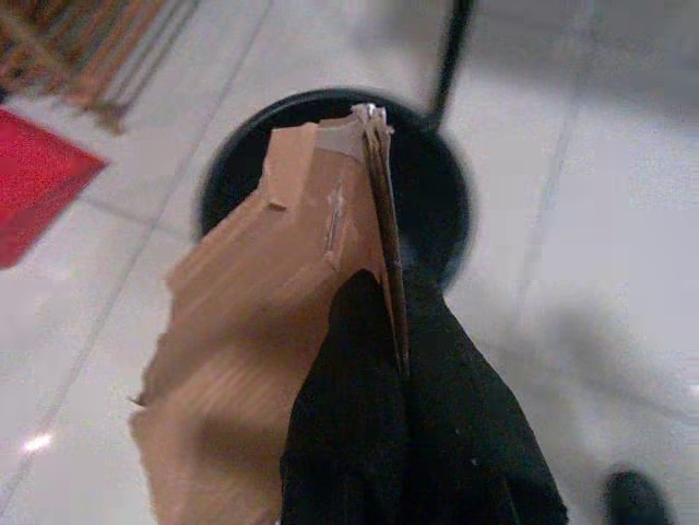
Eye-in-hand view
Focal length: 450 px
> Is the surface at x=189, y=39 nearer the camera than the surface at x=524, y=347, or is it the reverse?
Between the surface at x=189, y=39 and the surface at x=524, y=347, the one more in the foreground is the surface at x=524, y=347.
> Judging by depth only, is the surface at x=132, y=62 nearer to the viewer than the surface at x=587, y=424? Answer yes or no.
no
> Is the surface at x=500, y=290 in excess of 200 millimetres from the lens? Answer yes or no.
yes
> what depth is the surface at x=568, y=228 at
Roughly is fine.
From where the picture was taken, the surface at x=568, y=228 is about 616 millimetres away.
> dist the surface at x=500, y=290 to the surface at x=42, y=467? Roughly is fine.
Measured in 3D, the distance from the surface at x=500, y=290 to the surface at x=42, y=467 is 635 millimetres.
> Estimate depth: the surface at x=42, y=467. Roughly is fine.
The scene depth at the surface at x=42, y=467 is 566 millimetres.
